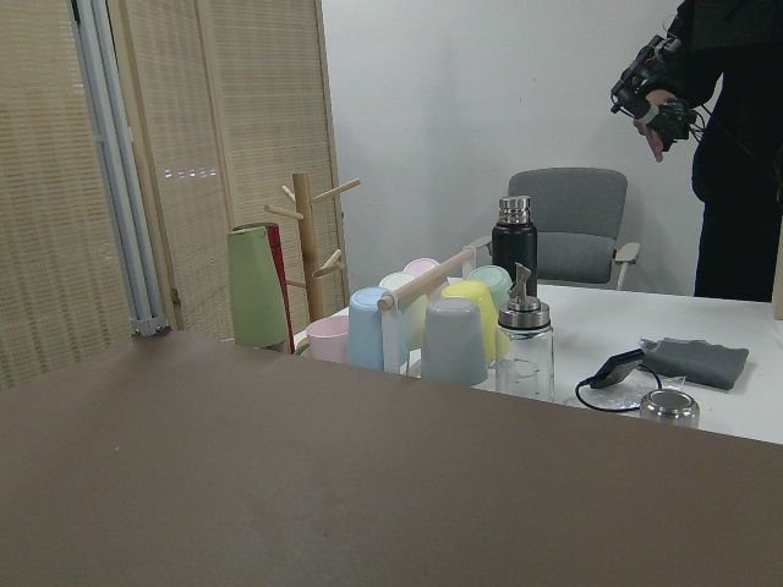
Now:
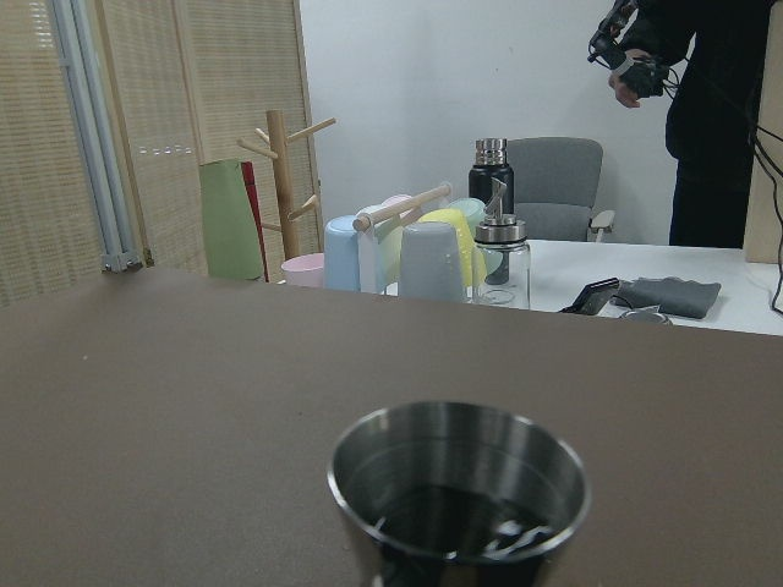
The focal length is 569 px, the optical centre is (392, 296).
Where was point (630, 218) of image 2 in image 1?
[655, 248]
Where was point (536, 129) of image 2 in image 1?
[559, 158]
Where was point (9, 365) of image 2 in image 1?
[43, 454]
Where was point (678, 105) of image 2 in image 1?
[704, 150]
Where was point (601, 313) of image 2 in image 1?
[625, 381]
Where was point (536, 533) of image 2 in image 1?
out of view
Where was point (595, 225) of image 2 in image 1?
[619, 258]
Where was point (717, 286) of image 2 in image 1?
[745, 352]
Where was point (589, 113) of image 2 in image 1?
[613, 143]
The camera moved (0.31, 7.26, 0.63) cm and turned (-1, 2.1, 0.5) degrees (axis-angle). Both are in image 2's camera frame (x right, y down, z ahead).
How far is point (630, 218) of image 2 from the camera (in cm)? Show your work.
Match in image 1: (655, 248)
Lens distortion: small
Corrected for the turn = (655, 248) rotated by (1, -2.1, -0.5) degrees = (630, 237)
Disparity in y = 237 - 218 = 19 px
Pixels from centre = 237 - 296 = -59 px
Depth = (focal length × move down - pixels from centre × move ahead) / disparity = (569 × 7.26 - (-59) × 0.63) / 19 = (4130.94 - (-37.17)) / 19 = 4168.11 / 19 = 219.4 cm
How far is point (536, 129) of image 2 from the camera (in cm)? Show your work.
Match in image 1: (559, 158)
Lens distortion: small
Corrected for the turn = (559, 158) rotated by (1, -2.1, -0.5) degrees = (536, 148)
Disparity in y = 148 - 129 = 19 px
Pixels from centre = 148 - 296 = -148 px
Depth = (focal length × move down - pixels from centre × move ahead) / disparity = (569 × 7.26 - (-148) × 0.63) / 19 = (4130.94 - (-93.24)) / 19 = 4224.18 / 19 = 222.3 cm
